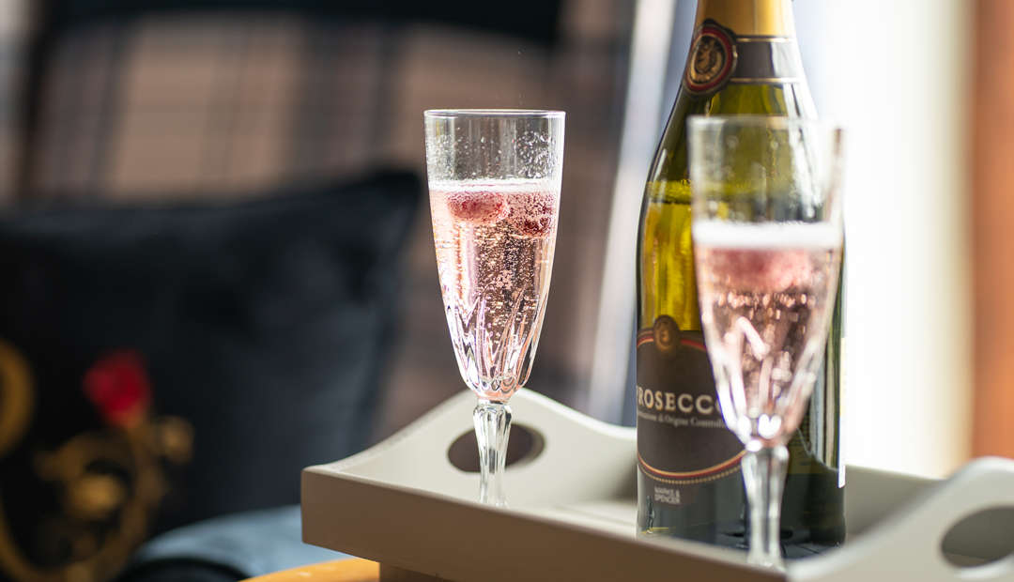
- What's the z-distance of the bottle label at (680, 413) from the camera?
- Roughly 815 millimetres.
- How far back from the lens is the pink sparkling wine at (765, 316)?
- Roughly 689 millimetres.
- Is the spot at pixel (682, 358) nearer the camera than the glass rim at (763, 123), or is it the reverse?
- The glass rim at (763, 123).
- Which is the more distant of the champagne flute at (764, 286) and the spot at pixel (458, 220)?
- The spot at pixel (458, 220).
